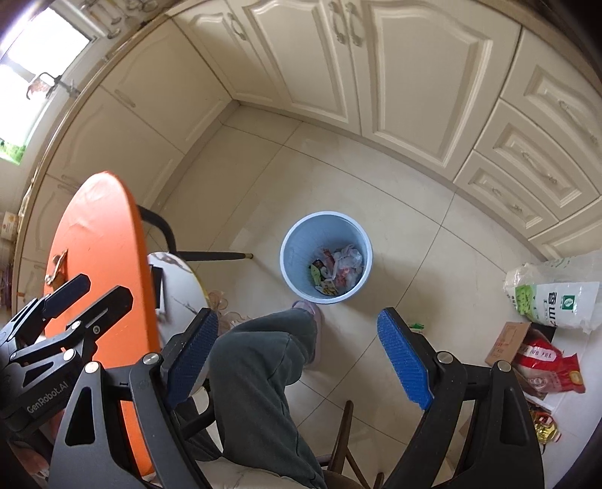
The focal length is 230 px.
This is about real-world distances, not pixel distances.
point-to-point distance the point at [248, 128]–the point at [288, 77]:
47.4 centimetres
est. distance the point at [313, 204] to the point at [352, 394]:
78.0 centimetres
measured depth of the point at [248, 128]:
115.5 centimetres
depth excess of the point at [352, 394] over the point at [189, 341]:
65.0 centimetres
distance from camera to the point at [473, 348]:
63.5 centimetres
